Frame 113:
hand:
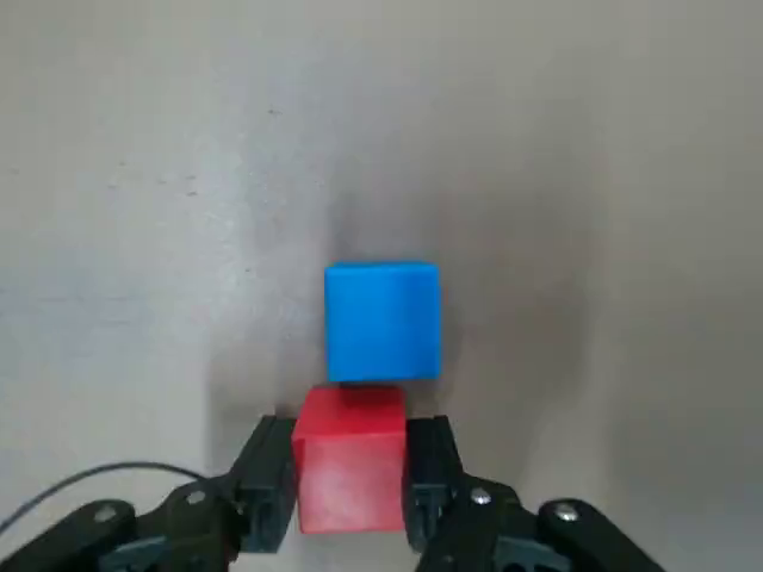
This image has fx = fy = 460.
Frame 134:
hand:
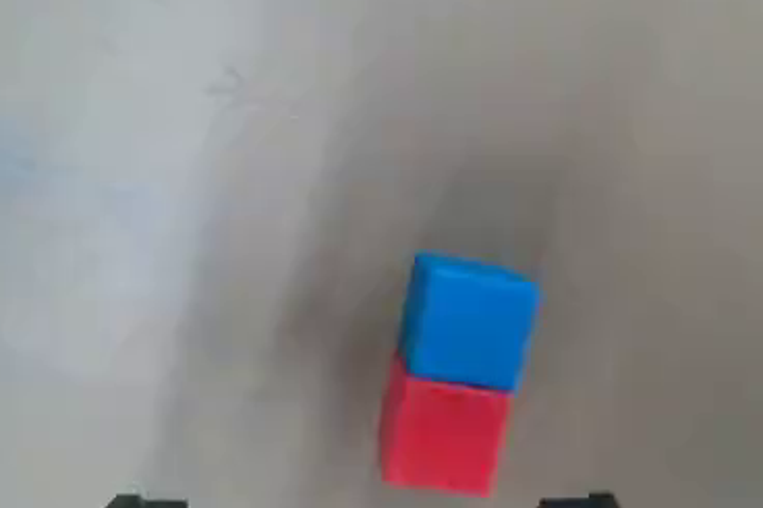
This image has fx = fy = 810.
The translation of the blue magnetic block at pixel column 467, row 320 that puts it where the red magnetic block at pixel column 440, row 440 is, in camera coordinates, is 8 mm left, 37 mm down and 1 mm back.
